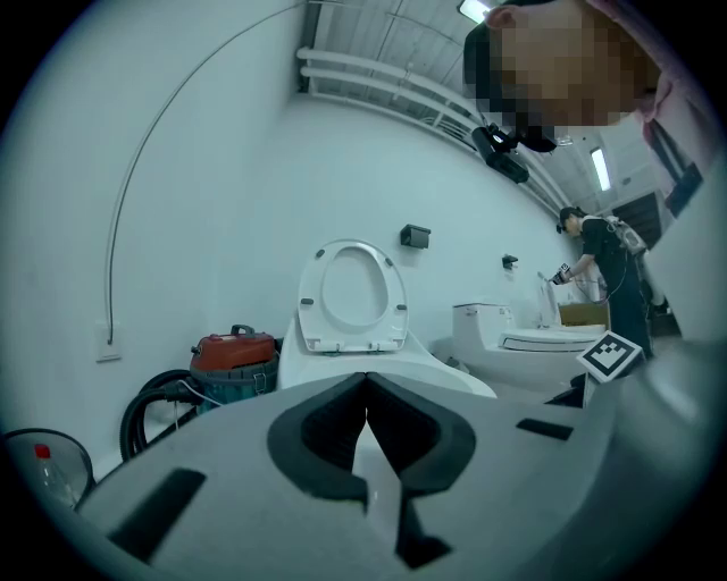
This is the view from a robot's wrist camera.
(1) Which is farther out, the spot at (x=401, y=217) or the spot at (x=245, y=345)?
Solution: The spot at (x=401, y=217).
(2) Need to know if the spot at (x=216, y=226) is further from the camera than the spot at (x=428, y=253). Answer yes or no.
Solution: No.
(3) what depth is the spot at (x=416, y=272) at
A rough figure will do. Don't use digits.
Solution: One hundred eight centimetres.
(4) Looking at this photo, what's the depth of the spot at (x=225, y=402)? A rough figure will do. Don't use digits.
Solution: Thirty-six centimetres.
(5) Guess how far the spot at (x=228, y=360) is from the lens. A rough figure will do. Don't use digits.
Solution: Forty-one centimetres.
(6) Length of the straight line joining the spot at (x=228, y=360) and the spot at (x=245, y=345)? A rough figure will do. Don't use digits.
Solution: Seven centimetres.
